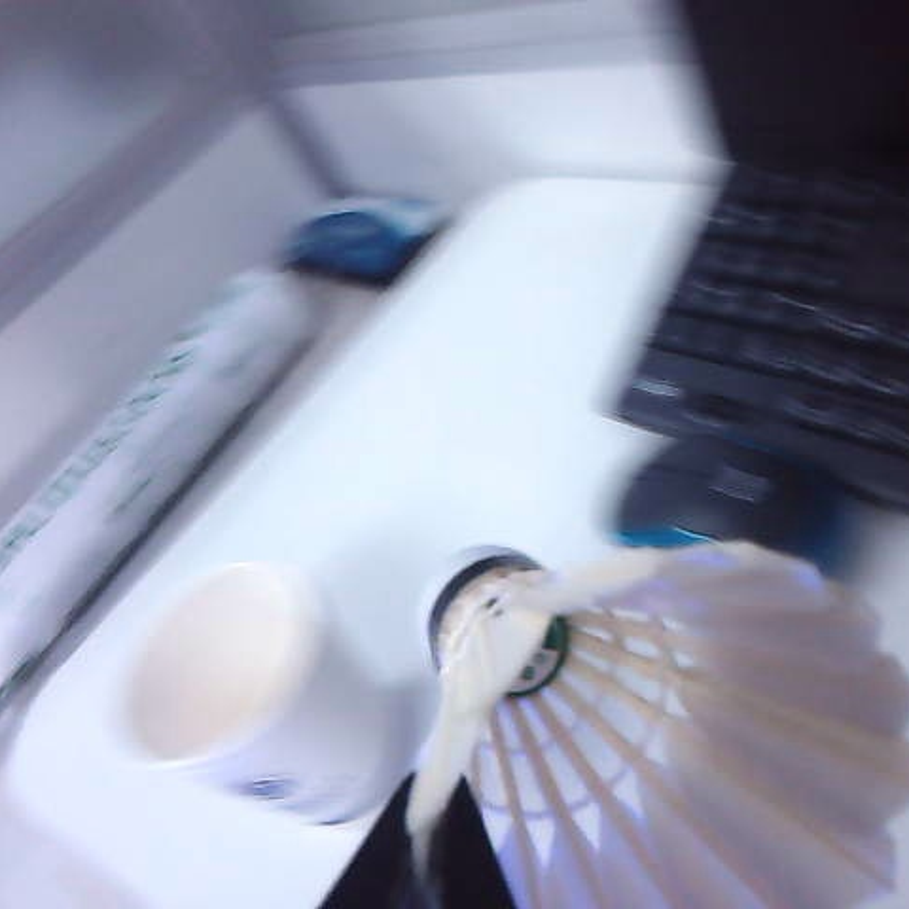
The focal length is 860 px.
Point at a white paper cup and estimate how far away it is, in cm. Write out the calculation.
Position in the image: (249, 699)
Opposite edges: (148, 640), (387, 725)
Apparent size = sqrt((387 - 148)**2 + (725 - 640)**2) = 254 px
Actual size ~ 9.0 cm
Distance from the camera = focal length * actual size / apparent size = 860 * 9.0 / 254 = 30.5 cm
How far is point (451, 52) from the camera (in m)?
0.564
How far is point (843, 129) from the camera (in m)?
0.334
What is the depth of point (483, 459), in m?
0.429
